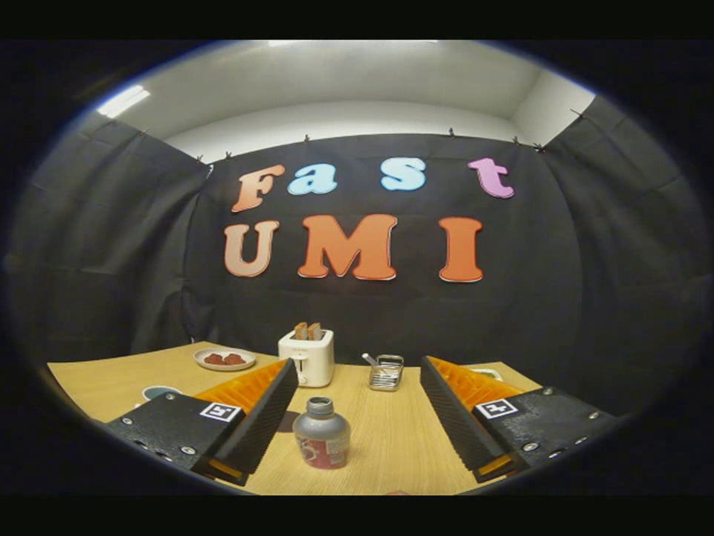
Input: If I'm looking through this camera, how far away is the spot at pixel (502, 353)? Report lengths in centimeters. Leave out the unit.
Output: 82.5
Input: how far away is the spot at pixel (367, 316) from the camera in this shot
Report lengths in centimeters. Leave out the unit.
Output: 93.0
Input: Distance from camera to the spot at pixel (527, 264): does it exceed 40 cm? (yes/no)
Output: yes
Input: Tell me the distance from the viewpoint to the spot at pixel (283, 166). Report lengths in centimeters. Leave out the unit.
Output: 110.9
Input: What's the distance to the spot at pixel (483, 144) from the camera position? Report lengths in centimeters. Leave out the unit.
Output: 97.0
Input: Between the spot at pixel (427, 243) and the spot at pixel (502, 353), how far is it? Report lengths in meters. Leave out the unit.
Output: 0.616
